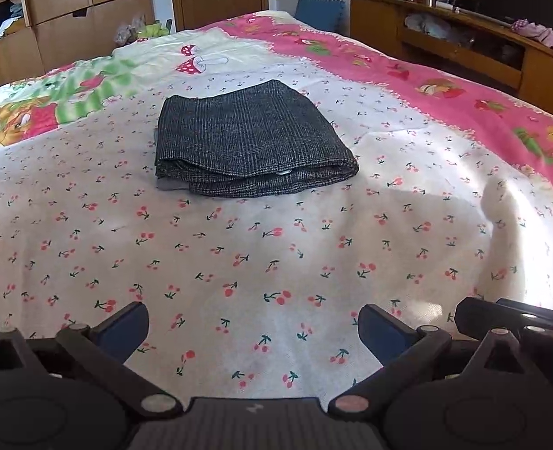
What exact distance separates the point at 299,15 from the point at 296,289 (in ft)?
9.030

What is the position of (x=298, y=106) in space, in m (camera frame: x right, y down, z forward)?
(0.032, -0.163, 0.430)

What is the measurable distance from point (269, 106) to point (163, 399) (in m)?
0.418

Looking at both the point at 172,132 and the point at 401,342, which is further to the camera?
the point at 172,132

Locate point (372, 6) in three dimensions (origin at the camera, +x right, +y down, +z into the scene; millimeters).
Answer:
(485, -1059, 1283)

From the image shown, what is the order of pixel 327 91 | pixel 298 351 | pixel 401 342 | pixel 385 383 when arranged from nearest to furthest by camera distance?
pixel 385 383, pixel 401 342, pixel 298 351, pixel 327 91

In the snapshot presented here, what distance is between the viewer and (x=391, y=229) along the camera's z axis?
277 millimetres

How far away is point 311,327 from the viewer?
0.211m

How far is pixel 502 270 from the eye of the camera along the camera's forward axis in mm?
216

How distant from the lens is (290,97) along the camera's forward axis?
0.455 m

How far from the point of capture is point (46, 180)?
34.5 cm

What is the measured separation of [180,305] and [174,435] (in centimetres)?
19.8

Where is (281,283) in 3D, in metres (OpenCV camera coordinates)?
(0.004, 0.041, 0.231)

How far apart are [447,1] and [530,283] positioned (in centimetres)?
162.3

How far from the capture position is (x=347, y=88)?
1.715ft

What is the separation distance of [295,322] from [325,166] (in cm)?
19.5

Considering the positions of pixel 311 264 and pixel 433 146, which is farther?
pixel 433 146

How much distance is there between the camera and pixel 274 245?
0.266 m

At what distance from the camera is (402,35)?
3.940 ft

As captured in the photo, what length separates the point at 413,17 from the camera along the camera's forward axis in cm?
113.6

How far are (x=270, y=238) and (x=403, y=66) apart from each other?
0.688 m

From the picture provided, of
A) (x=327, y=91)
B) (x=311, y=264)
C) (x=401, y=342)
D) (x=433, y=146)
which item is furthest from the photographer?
(x=327, y=91)

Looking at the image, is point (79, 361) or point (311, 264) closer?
point (79, 361)
